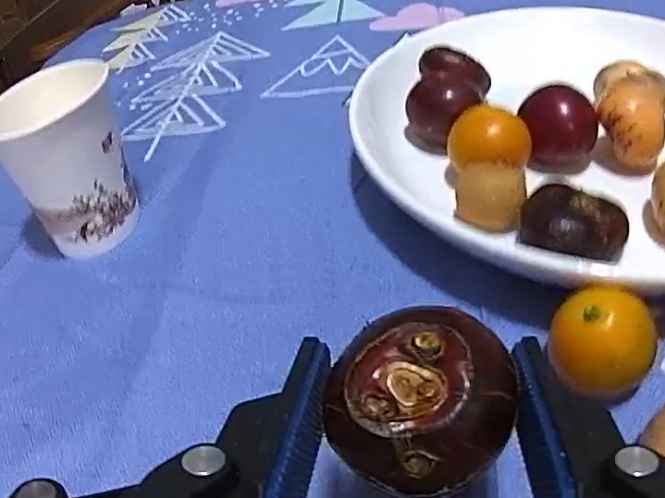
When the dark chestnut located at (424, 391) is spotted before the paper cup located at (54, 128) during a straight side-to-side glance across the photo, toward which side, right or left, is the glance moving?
left
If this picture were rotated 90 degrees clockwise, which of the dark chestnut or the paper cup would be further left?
the dark chestnut
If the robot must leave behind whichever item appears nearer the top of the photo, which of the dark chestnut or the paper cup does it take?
the dark chestnut
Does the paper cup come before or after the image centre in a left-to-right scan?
before
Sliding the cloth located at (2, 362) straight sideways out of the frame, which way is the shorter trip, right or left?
left
